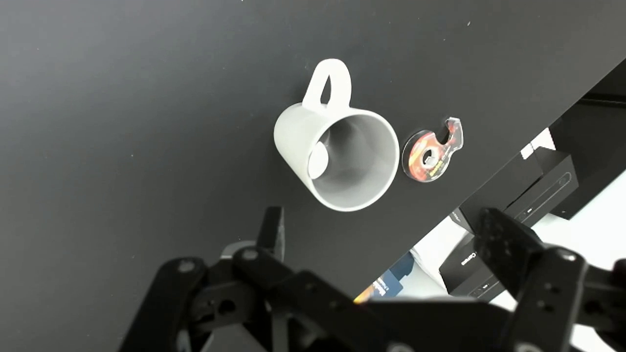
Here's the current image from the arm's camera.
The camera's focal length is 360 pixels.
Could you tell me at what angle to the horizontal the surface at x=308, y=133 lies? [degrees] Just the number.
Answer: 86
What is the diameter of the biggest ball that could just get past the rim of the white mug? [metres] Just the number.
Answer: 0.079
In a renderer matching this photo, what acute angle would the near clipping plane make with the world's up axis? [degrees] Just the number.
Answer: 62
